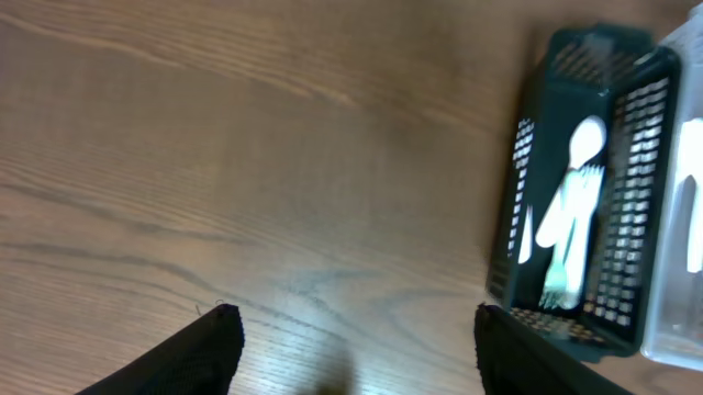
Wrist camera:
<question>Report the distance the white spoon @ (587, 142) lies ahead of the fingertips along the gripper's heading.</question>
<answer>approximately 31.7 centimeters</answer>
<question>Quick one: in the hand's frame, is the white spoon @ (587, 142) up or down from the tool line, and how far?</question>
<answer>down: 4.7 centimeters</answer>
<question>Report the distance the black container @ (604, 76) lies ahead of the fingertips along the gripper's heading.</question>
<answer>approximately 33.0 centimeters</answer>
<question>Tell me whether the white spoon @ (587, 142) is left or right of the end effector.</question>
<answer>right</answer>
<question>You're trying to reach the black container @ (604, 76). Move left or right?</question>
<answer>right</answer>
